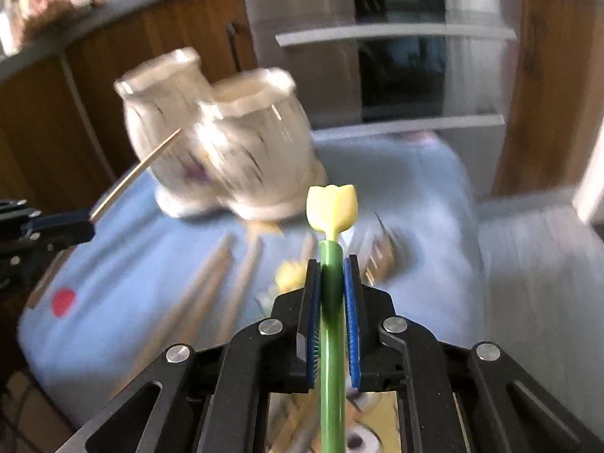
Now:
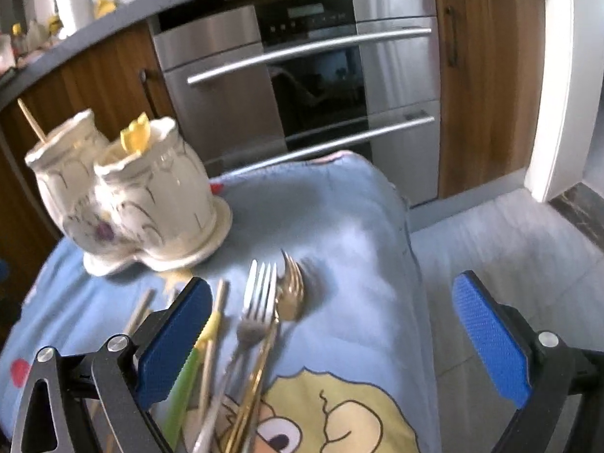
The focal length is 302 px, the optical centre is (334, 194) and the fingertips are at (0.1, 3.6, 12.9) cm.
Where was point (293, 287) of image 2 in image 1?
[387, 251]
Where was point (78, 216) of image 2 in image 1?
[171, 154]
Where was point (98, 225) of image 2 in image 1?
[190, 164]
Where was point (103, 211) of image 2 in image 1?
[202, 152]
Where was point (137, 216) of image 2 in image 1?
[242, 161]
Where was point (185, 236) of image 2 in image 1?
[283, 188]
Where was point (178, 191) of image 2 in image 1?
[287, 144]
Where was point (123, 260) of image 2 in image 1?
[205, 203]
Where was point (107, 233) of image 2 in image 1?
[198, 173]
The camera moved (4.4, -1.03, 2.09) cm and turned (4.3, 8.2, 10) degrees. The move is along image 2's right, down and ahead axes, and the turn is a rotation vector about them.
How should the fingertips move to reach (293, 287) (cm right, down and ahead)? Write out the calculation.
Match in image 1: (387, 251)
Lens distortion: small
Corrected for the turn = (387, 251) rotated by (-4.3, -8.2, -10) degrees = (355, 267)
Parallax in x = 355 - 293 = 62 px
Pixels from centre = 355 - 334 = 21 px
Depth = (focal length · move right - pixels from centre · move ahead) / parallax = (302 · 4.4 - 21 · 2.09) / 62 = (1328.8 - 43.89) / 62 = 1284.91 / 62 = 20.7 cm
Right of the camera ≈ -2.9 cm
Down from the camera ≈ 6.6 cm
From the fingertips = (right, down, depth) - fingertips = (-2.9, 6.6, 20.7) - (0.1, 3.6, 12.9) = (-3.0, 3.0, 7.8) cm
Between the fingers? no
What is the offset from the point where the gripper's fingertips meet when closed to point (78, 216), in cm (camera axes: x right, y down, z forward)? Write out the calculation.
Match in image 1: (171, 154)
Lens distortion: too large to triangulate
Estimated depth ≈ 18.5 cm
Right of the camera ≈ -21.4 cm
Down from the camera ≈ 1.9 cm
From the fingertips = (right, down, depth) - fingertips = (-21.4, 1.9, 18.5) - (0.1, 3.6, 12.9) = (-21.5, -1.7, 5.6) cm
Between the fingers? no
